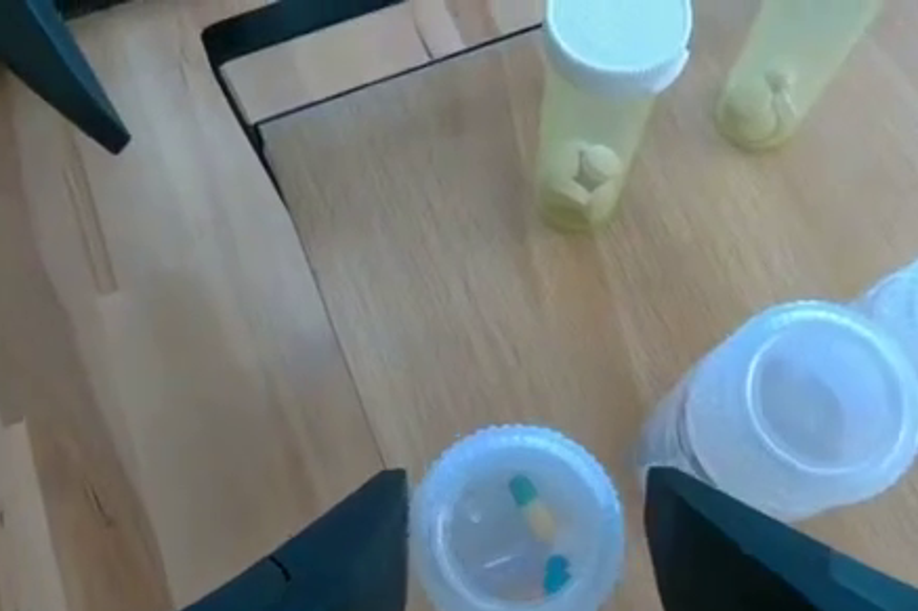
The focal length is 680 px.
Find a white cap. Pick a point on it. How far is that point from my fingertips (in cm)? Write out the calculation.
Where the fingertips would meet: at (541, 494), depth ~ 10.9 cm
White cap: at (616, 40), depth ~ 12.1 cm
Ahead = object depth - fingertip depth = 12.1 - 10.9 = 1.2 cm
Right of the fingertips ~ 1.5 cm
Down from the fingertips ~ -7.9 cm
Straight-line distance = sqrt(ahead**2 + right**2 + down**2) = sqrt(1.2**2 + 1.5**2 + (-7.9)**2) = 8.1 cm
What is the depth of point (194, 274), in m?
0.335
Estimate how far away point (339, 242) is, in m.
0.177
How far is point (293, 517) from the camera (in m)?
0.302
